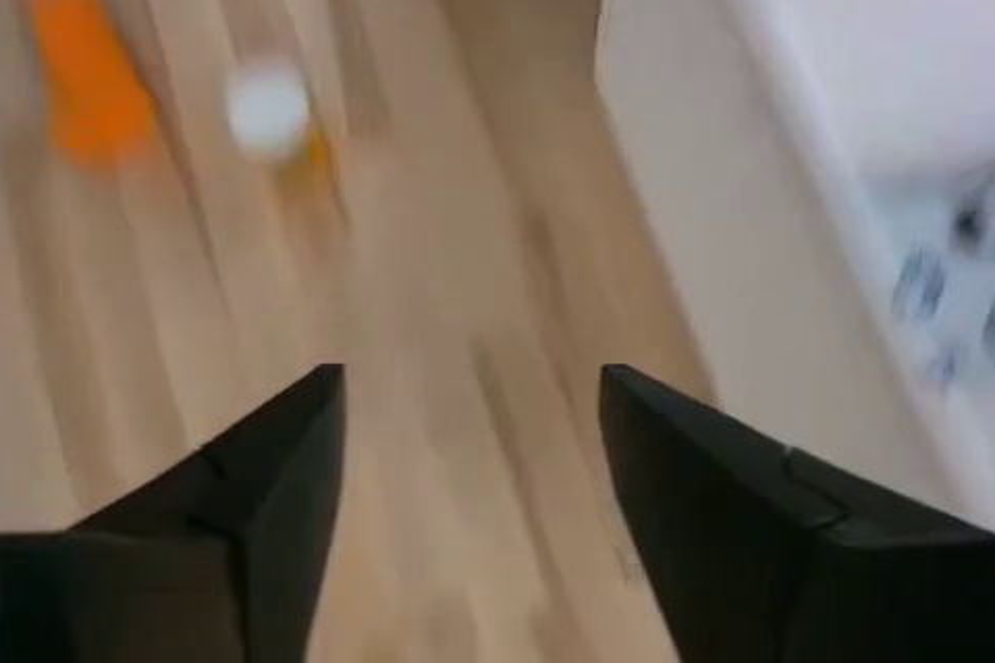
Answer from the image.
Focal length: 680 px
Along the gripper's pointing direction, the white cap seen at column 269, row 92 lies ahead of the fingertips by 279mm.
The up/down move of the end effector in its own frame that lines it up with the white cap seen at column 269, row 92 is 28mm up.
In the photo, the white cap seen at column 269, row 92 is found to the left of the gripper.
